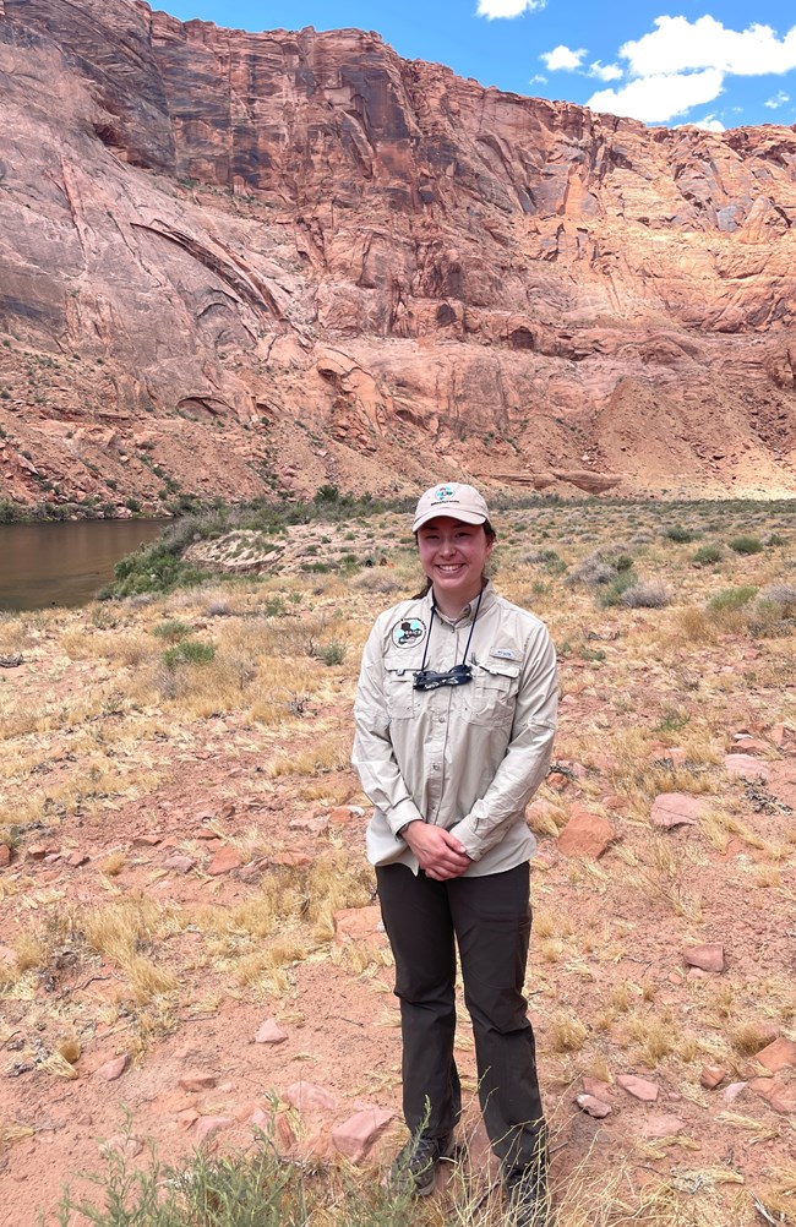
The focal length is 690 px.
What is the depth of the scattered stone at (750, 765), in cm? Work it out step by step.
Edge pixels: (724, 763), (770, 771)
Actual size ~ 32.9 cm
Apparent size = sqrt((770 - 724)**2 + (771 - 763)**2) = 47 px
Distance from the camera = focal length * actual size / apparent size = 690 * 32.9 / 47 = 483.0 cm
